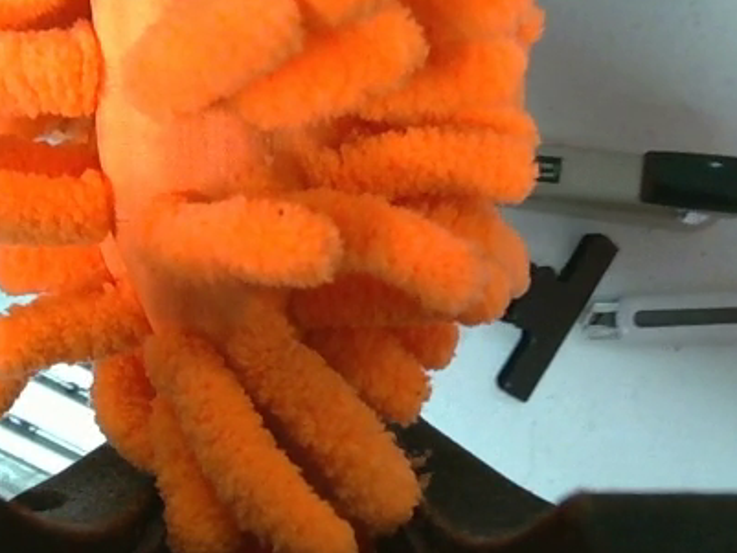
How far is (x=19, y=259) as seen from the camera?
0.08 m

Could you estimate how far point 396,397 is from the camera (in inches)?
3.34

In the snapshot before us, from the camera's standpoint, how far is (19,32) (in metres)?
0.07

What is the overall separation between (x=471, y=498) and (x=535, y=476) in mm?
361

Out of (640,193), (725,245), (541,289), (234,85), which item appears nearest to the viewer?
(234,85)

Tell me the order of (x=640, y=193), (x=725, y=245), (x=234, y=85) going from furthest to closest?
(x=725, y=245) > (x=640, y=193) > (x=234, y=85)

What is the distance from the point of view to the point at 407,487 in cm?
7.4

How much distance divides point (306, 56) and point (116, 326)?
0.04m

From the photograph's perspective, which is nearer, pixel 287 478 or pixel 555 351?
pixel 287 478

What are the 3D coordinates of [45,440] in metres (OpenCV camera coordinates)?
(-0.172, 0.087, 0.371)

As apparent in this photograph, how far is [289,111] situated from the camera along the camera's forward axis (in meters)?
0.07

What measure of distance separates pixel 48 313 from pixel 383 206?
0.127 ft

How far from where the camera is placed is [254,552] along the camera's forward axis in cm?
7.6

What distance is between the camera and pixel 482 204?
8.5 cm

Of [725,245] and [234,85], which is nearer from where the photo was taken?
[234,85]

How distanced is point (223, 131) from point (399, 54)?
0.060 ft

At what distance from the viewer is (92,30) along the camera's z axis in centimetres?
7.1

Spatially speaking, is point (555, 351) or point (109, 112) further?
point (555, 351)

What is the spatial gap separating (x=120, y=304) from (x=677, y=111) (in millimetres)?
406

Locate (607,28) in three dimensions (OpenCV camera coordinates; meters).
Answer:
(0.130, -0.136, 0.413)

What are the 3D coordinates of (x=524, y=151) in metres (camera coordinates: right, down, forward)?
(0.017, -0.014, 0.082)

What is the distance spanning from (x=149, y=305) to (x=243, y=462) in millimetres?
19

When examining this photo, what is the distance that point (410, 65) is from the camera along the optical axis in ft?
0.22
